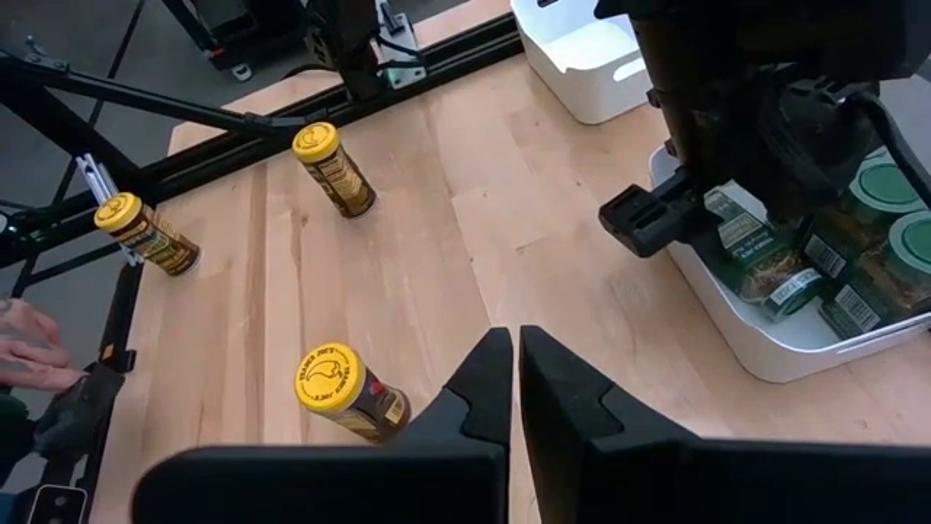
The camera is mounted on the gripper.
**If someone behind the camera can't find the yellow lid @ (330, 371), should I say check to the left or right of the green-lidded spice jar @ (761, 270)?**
Left

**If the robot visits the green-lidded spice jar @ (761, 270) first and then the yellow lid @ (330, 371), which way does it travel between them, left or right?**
Left

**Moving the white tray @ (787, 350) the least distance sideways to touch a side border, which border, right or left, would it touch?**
Right

